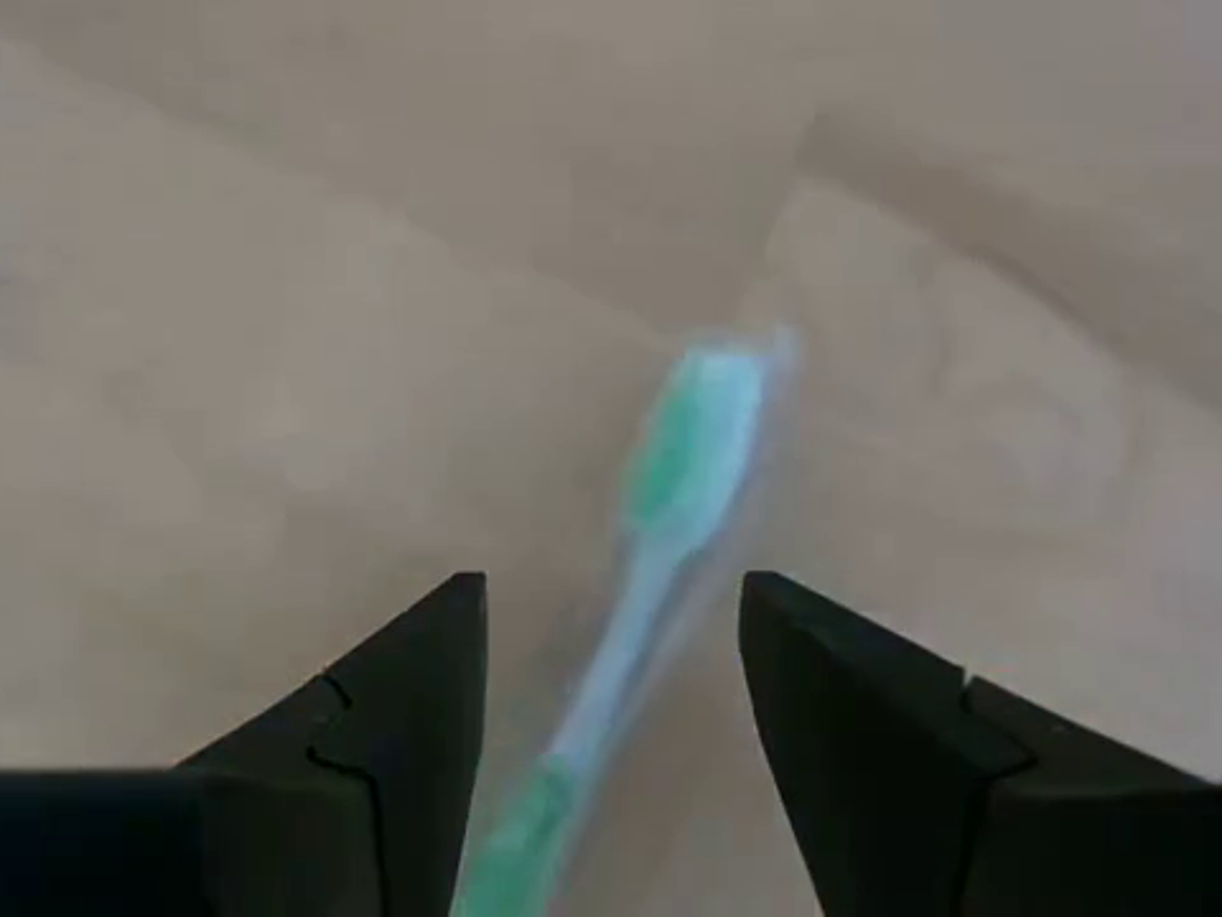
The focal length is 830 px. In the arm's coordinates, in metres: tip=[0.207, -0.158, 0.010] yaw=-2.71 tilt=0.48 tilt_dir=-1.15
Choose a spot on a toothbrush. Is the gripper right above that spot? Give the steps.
Toothbrush: at (696, 457)
Going straight down, the gripper lands at: (604, 601)
Gap right in the picture ≈ 0.014 m
Gap up in the picture ≈ 0.021 m
Picture right, in the arm's axes = (cos(yaw), sin(yaw)) = (cos(-2.71), sin(-2.71)) = (-0.908, -0.418)
Picture up, in the arm's axes = (-sin(yaw), cos(yaw)) = (0.418, -0.908)
Move = gap right × picture right + gap up × picture up = 0.014 × (-0.908, -0.418) + 0.021 × (0.418, -0.908) = (-0.004, -0.025) m
Target = tip + move = (0.207, -0.158) + (-0.004, -0.025) = (0.203, -0.183) m
Length of the move = √((-0.004)² + (-0.025)²) = 0.025 m
Lined up (within 0.02 m)? 0.025 ≥ 0.02, so no
